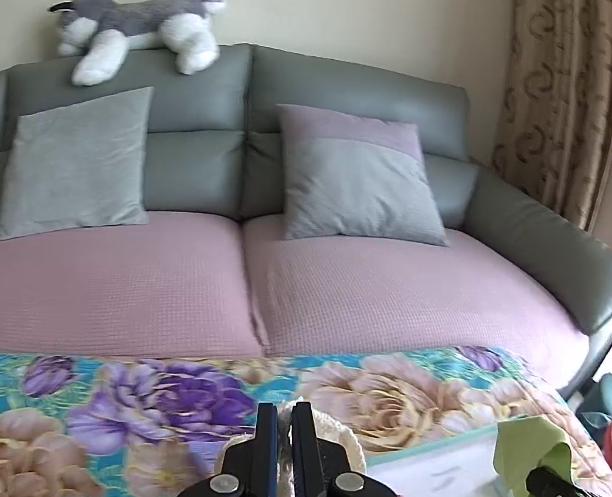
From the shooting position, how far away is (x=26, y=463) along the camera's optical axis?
219 millimetres

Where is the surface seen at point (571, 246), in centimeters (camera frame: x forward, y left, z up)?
(79.7, -72.9, 4.8)

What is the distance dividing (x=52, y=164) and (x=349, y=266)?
71.7cm

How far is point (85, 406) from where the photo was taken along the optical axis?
30.3cm

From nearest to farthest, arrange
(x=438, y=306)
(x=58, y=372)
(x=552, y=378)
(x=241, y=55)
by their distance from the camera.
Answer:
(x=58, y=372)
(x=438, y=306)
(x=552, y=378)
(x=241, y=55)

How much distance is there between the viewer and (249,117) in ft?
3.275

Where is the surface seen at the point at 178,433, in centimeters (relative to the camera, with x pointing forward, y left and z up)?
(30.1, 12.5, -17.8)

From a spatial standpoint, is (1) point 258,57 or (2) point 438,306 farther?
(1) point 258,57

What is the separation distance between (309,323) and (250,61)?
0.843 m

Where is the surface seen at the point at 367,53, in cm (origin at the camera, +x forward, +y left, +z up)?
(120.5, -23.6, 74.4)

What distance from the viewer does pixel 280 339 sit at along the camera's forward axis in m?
0.509

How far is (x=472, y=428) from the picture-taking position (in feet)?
1.162

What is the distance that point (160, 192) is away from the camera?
0.863 meters

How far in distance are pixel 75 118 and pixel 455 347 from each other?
977 millimetres

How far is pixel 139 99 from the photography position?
0.823 meters

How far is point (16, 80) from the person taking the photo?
77.7 centimetres

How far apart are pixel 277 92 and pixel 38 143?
663mm

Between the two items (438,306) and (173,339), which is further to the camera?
(438,306)

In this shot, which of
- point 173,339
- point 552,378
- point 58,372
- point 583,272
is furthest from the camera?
point 583,272

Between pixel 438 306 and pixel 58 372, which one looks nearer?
pixel 58 372

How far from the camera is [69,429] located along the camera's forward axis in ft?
0.887

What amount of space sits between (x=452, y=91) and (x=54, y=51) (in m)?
1.413

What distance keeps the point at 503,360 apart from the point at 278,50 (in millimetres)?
1029
